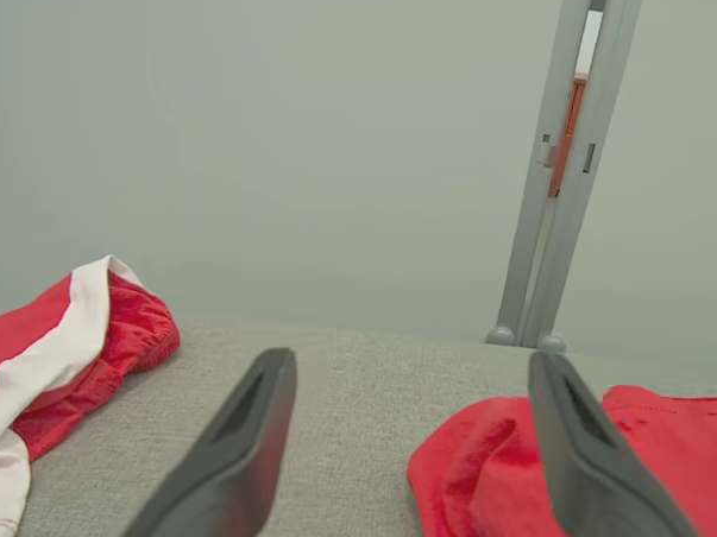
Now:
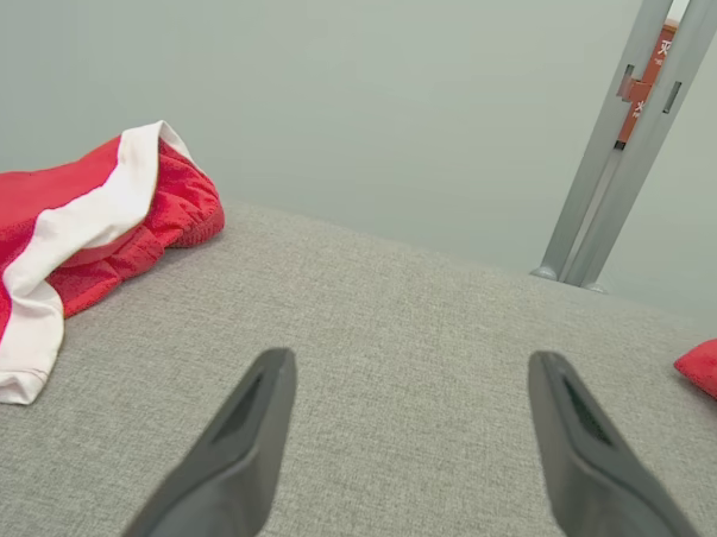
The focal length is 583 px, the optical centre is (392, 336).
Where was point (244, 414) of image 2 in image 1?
on the gripper
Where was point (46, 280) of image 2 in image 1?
[10, 428]
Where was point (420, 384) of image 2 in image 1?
[380, 474]
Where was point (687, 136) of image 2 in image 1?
[608, 191]
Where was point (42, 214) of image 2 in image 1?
[0, 365]
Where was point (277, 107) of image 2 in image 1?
[223, 214]
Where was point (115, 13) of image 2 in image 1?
[59, 148]
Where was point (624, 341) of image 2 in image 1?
hidden
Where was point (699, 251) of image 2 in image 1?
[640, 292]
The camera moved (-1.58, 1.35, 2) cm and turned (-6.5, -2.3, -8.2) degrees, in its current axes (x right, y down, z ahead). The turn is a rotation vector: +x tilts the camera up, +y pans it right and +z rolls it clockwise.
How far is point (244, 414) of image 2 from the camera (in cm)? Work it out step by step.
Match in image 1: it moves with the camera, so can't triangulate
Depth by eye: about 9.0 cm
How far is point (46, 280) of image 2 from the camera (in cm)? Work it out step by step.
Match in image 1: (10, 428)
Lens distortion: small
With the camera's turn undone = (10, 428) rotated by (6.5, 2.3, 8.2) degrees = (41, 308)
Disparity in y = 308 - 280 = 28 px
Pixels from centre = 308 - 336 = -28 px
Depth = (focal length * move down - pixels from centre * move ahead) / disparity = (583 * 1.35 - (-28) * 2) / 28 = (787.05 - (-56)) / 28 = 843.05 / 28 = 30.1 cm
